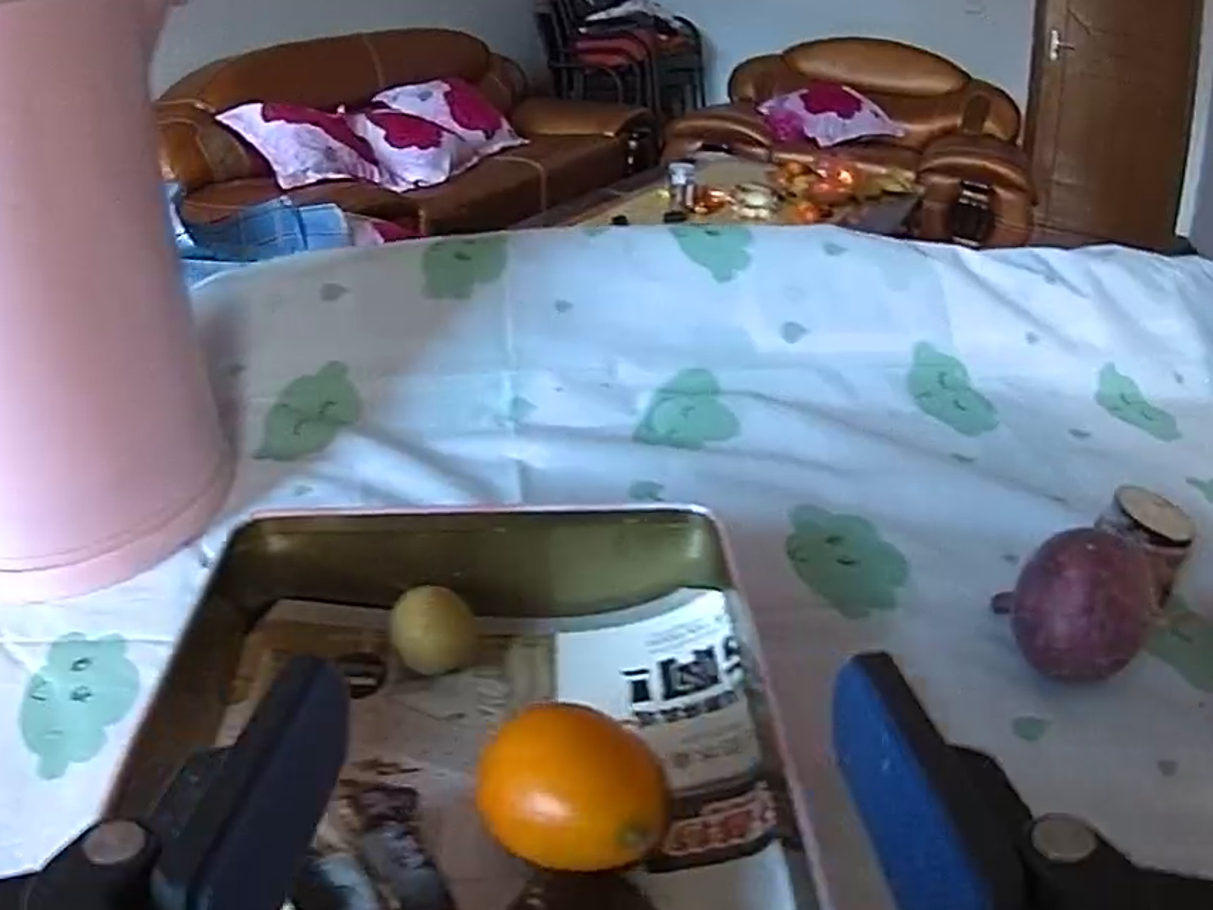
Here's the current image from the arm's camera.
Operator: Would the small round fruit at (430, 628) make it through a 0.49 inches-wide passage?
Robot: no
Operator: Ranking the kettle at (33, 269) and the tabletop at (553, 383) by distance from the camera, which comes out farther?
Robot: the tabletop
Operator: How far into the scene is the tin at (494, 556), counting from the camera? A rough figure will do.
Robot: 10 inches
